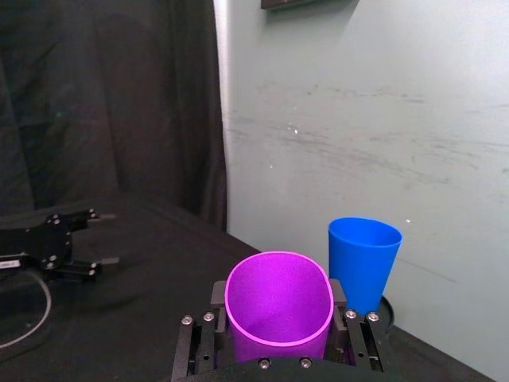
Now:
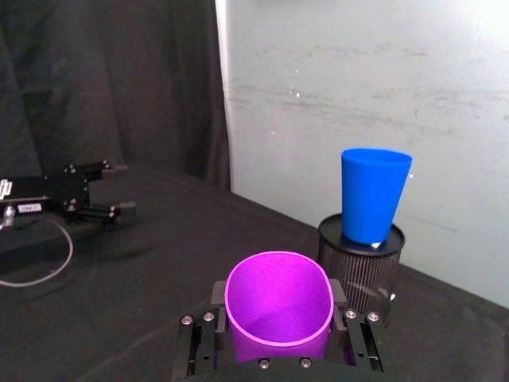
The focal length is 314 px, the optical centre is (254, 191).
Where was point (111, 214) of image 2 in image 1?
[92, 272]
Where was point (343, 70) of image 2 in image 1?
[341, 110]
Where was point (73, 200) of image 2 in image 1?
[53, 257]
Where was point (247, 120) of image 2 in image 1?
[246, 152]
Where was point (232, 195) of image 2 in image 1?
[227, 236]
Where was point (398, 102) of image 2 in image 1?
[395, 146]
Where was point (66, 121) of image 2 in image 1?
[62, 152]
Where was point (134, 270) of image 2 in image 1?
[116, 326]
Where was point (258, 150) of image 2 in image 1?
[255, 182]
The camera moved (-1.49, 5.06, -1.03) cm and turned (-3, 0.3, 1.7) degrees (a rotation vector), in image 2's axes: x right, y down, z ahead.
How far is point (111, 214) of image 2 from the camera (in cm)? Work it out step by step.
Match in image 1: (92, 272)
Lens distortion: small
Without the rotation = (92, 272) rotated by (3, -0.3, -1.7) degrees = (94, 260)
Shift in y = 260 - 214 = 46 px
Pixels from centre = 260 - 191 = 69 px
Depth = (focal length · move down - pixels from centre · move ahead) / shift = (314 · 5.06 - 69 · (-1.03)) / 46 = (1588.84 - (-71.07)) / 46 = 1659.91 / 46 = 36.1 cm
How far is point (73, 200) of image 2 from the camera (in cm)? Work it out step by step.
Match in image 1: (53, 257)
Lens distortion: small
Without the rotation = (53, 257) rotated by (3, -0.3, -1.7) degrees = (55, 246)
Shift in y = 246 - 200 = 46 px
Pixels from centre = 246 - 191 = 55 px
Depth = (focal length · move down - pixels from centre · move ahead) / shift = (314 · 5.06 - 55 · (-1.03)) / 46 = (1588.84 - (-56.65)) / 46 = 1645.49 / 46 = 35.8 cm
